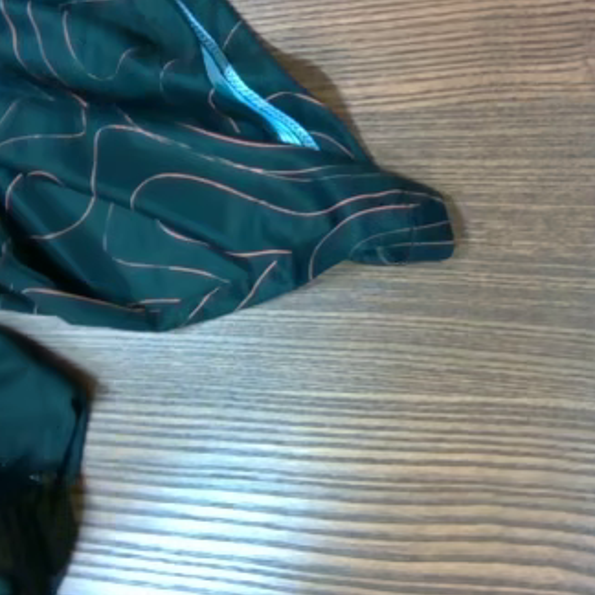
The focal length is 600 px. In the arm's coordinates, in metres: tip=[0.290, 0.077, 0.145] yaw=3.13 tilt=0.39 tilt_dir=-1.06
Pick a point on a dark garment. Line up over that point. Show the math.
Dark garment: pixel (50, 149)
Going straight down, the gripper lands at: (423, 335)
Error right in the picture ≈ -0.171 m
Error up in the picture ≈ 0.079 m
Picture right, in the arm's axes = (cos(yaw), sin(yaw)) = (cos(3.13), sin(3.13)) = (-1.000, 0.012)
Picture up, in the arm's axes = (-sin(yaw), cos(yaw)) = (-0.012, -1.000)
Move = error right × picture right + error up × picture up = -0.171 × (-1.000, 0.012) + 0.079 × (-0.012, -1.000) = (0.170, -0.081) m
New position = tip + move = (0.290, 0.077) + (0.170, -0.081) = (0.460, -0.004) m
Length of the move = √(0.170² + (-0.081)²) = 0.188 m
Already lined up (within 0.02 m)? 0.188 ≥ 0.02, so no
